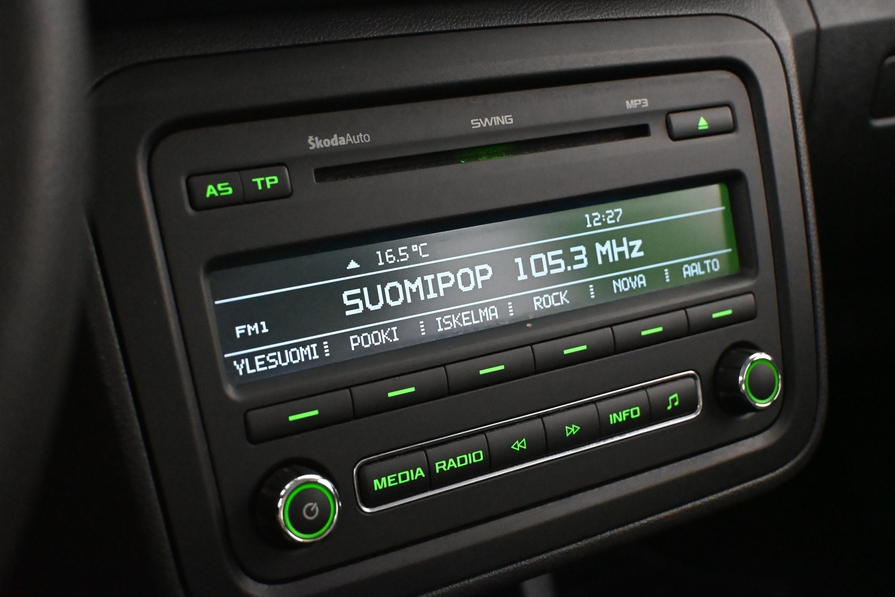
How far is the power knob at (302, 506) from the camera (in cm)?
33.0
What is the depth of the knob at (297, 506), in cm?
33.0
